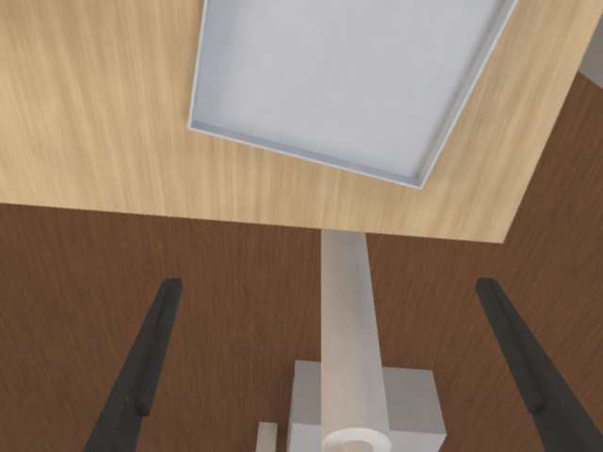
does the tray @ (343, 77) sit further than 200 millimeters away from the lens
yes
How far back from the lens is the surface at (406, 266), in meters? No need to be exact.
1.66 meters
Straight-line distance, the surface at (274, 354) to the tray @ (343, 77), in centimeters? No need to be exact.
179 centimeters
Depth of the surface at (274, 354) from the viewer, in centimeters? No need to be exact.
198 centimeters
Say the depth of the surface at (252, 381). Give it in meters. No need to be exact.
2.11 meters
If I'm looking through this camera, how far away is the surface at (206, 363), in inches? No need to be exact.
80 inches
